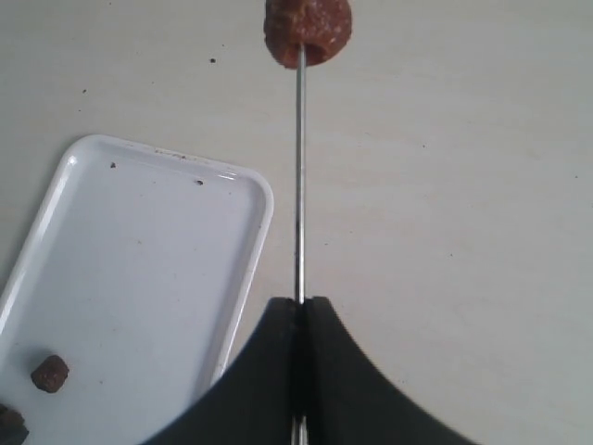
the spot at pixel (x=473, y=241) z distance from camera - 33 centimetres
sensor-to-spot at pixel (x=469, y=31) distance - 37 centimetres
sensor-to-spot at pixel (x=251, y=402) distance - 7 centimetres
